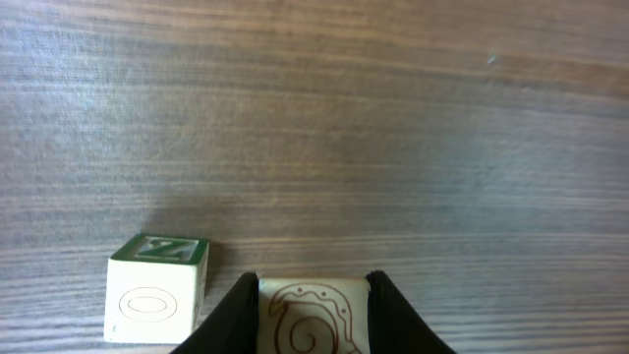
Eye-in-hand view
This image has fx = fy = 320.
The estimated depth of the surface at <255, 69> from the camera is 13.6 cm.
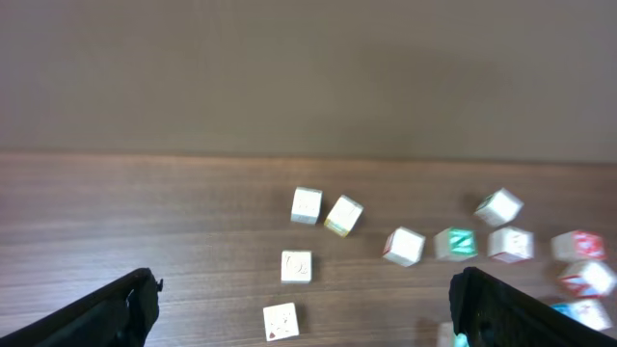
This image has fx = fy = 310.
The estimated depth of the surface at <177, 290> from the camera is 32.7 cm.
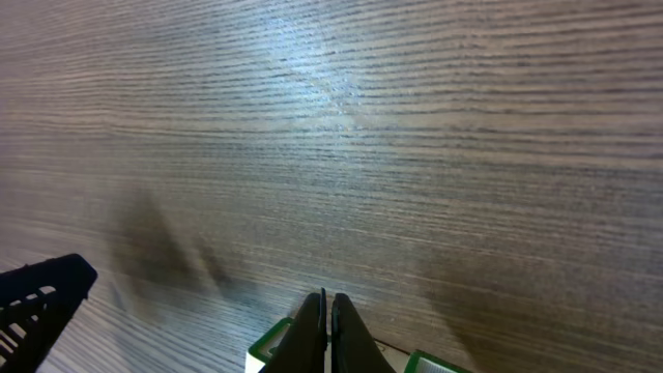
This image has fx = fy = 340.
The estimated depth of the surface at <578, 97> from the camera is 9.8 cm.
